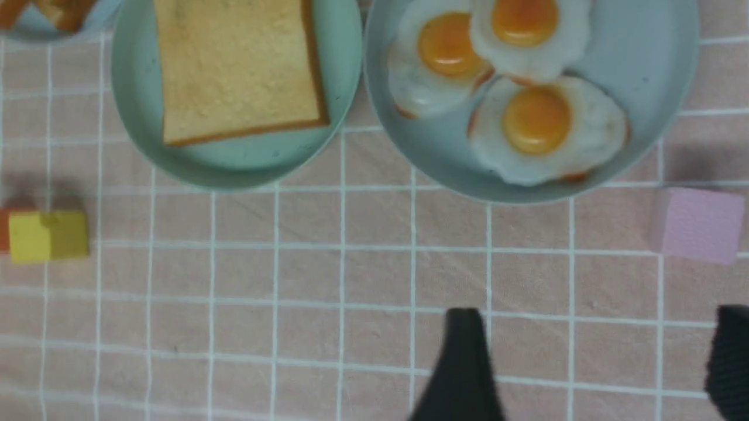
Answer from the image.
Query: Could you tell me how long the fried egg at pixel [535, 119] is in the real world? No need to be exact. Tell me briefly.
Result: Looks like 4 inches.
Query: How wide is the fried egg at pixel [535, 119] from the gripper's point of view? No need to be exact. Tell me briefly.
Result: 2 inches, roughly.
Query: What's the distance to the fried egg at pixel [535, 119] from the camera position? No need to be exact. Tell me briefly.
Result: Somewhere near 12 inches.
